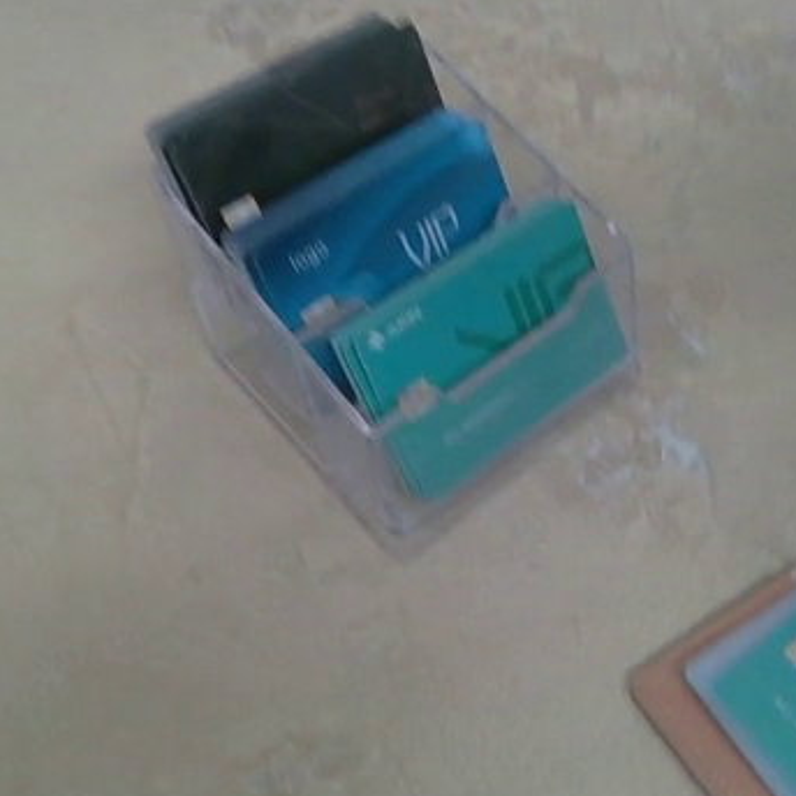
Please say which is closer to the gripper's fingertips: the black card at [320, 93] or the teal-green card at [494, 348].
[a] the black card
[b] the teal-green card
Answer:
[b]
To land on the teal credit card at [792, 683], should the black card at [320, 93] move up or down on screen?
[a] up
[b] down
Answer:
[b]
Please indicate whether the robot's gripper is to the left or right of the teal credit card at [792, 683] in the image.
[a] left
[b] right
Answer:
[a]
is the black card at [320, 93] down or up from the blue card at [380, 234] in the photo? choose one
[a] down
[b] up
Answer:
[b]
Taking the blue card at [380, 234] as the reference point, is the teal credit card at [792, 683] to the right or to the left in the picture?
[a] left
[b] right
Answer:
[b]
